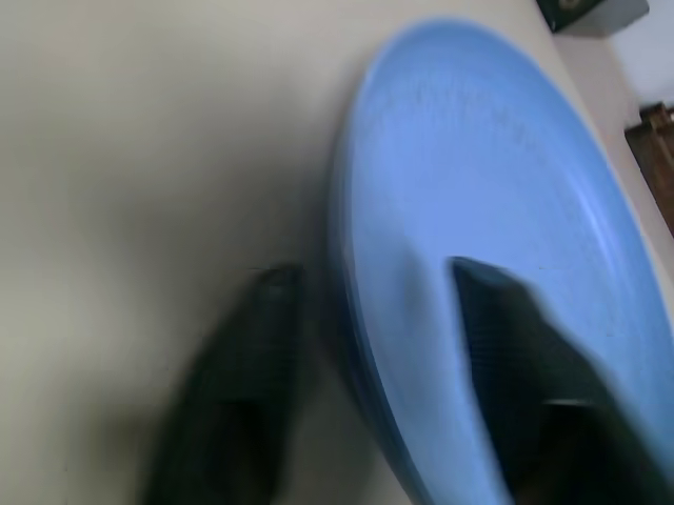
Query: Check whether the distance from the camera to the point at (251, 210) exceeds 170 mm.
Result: no
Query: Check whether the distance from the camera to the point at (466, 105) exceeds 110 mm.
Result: yes
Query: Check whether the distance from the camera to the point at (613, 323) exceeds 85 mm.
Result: yes
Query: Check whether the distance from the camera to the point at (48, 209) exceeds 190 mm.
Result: no
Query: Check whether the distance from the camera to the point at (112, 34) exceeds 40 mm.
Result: yes
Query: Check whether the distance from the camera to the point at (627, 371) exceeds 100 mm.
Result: yes
